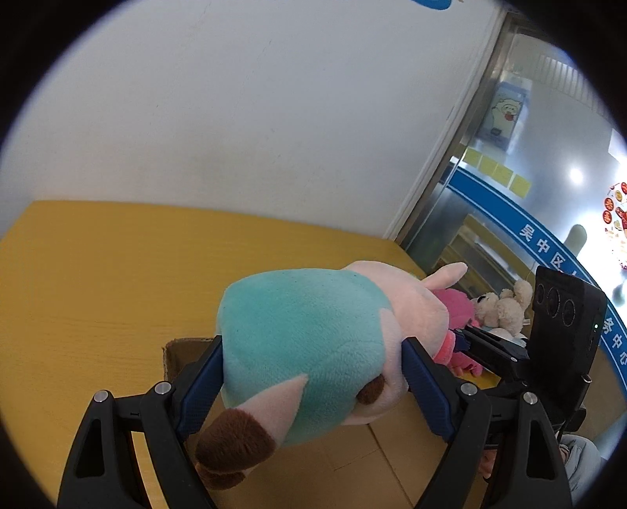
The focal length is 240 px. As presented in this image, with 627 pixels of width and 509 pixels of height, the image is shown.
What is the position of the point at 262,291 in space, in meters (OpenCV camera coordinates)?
(-0.025, 0.010, 0.114)

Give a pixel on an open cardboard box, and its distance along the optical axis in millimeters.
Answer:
[352, 470], 232 millimeters

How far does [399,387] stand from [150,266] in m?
0.429

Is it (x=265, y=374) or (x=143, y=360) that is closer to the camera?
(x=265, y=374)

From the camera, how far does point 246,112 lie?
471 millimetres

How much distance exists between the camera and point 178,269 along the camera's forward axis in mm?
389

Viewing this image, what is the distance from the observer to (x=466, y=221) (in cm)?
78.9

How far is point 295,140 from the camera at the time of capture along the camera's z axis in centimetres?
57.2

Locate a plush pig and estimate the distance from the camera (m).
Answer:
(309, 352), 0.094 m

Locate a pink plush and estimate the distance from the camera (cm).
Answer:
[458,309], 54.0 cm

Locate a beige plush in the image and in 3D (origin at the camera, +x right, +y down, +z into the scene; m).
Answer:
(505, 309), at (0.516, 0.103, 0.496)

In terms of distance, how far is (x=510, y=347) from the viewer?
0.161 metres

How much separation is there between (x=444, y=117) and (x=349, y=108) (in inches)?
16.54

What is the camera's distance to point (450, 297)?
584mm

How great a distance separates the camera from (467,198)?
0.776 meters

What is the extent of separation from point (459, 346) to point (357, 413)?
12.6 centimetres

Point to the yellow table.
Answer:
(98, 282)

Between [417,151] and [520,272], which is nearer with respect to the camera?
[520,272]

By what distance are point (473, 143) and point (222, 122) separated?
3.002 feet

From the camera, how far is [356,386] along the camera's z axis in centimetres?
9.6

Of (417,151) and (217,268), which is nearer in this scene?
(217,268)

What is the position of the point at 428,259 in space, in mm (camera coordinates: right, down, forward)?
(485, -52, 950)
